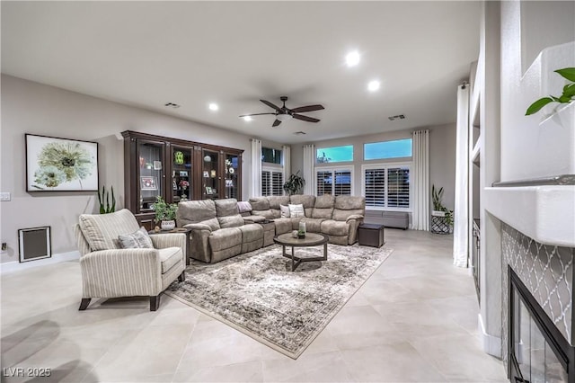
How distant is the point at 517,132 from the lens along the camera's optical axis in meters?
1.38

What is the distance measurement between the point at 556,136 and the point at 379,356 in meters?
1.69

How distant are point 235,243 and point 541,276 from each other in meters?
3.84

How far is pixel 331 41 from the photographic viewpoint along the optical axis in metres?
2.69

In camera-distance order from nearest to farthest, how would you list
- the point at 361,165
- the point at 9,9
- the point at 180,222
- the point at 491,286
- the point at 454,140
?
1. the point at 491,286
2. the point at 9,9
3. the point at 180,222
4. the point at 454,140
5. the point at 361,165

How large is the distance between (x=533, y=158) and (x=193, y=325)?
8.66 ft

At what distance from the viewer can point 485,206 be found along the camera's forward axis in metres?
1.76

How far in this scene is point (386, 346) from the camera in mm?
1872

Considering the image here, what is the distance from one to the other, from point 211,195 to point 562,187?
600cm

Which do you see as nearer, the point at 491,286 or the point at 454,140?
the point at 491,286

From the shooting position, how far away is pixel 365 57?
9.96 feet

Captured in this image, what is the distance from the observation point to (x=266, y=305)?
98.3 inches

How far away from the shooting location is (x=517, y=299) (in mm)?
1417

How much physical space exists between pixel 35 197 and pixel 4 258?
3.09 ft

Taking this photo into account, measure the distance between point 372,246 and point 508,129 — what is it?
3.66m

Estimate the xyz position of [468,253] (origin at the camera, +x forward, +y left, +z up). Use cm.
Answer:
(367, -276, -95)

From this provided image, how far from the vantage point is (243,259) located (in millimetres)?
4078

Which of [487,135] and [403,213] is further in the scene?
[403,213]

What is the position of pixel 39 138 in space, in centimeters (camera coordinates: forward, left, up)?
(376, 389, 82)

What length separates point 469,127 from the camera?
144 inches

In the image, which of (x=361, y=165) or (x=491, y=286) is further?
(x=361, y=165)

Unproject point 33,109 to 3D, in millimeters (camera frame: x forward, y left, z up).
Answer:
(3740, 3954, 1281)

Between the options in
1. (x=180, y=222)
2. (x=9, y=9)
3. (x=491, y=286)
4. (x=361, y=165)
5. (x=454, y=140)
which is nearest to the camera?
(x=491, y=286)
